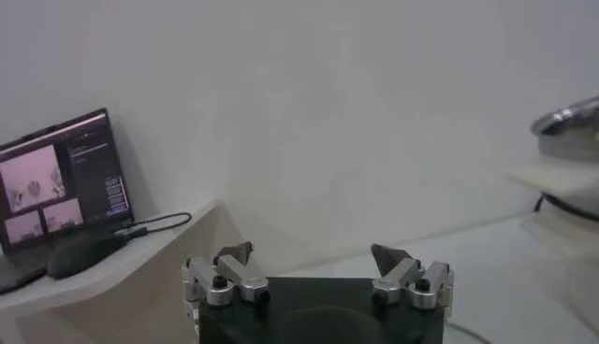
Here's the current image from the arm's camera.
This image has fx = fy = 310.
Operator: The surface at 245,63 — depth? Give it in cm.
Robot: Looks like 62.6 cm.
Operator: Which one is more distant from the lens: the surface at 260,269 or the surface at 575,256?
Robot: That's the surface at 260,269.
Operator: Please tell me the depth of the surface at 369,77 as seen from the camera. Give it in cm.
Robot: Somewhere near 59.3 cm.
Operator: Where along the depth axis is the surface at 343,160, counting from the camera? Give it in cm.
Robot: Depth: 62.5 cm.
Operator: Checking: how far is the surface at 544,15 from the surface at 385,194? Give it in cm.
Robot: About 41.5 cm, straight-line.
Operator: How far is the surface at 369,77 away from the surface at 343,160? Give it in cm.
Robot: About 16.8 cm apart.
